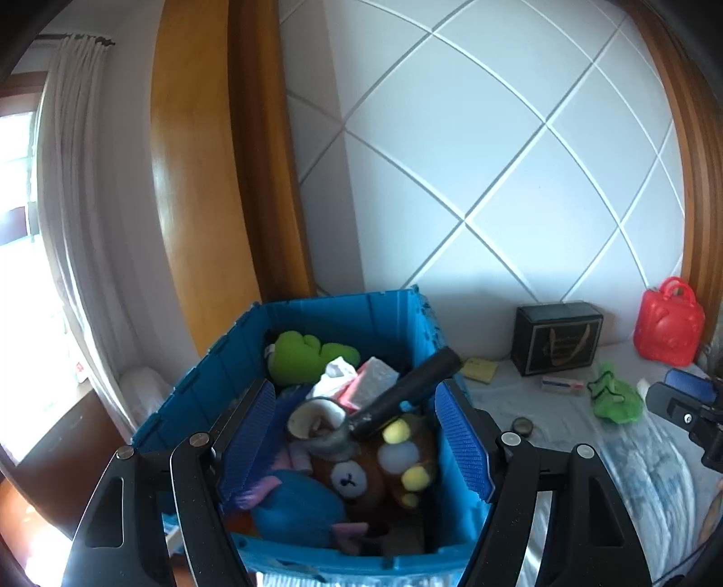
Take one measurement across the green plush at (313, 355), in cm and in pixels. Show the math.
Real size: about 21.1 cm
Opposite edges: (267, 360), (358, 352)
Size in pixels = sqrt((358 - 267)^2 + (360 - 352)^2) = 91 px
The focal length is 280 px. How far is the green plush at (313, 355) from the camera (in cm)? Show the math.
Depth = focal length * real size / size in pixels = 280 * 21.1 / 91 = 64.9 cm
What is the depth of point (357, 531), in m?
0.23
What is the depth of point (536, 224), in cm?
65.4
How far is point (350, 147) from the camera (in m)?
0.66
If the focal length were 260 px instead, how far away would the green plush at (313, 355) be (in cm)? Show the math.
Depth = focal length * real size / size in pixels = 260 * 21.1 / 91 = 60.3 cm
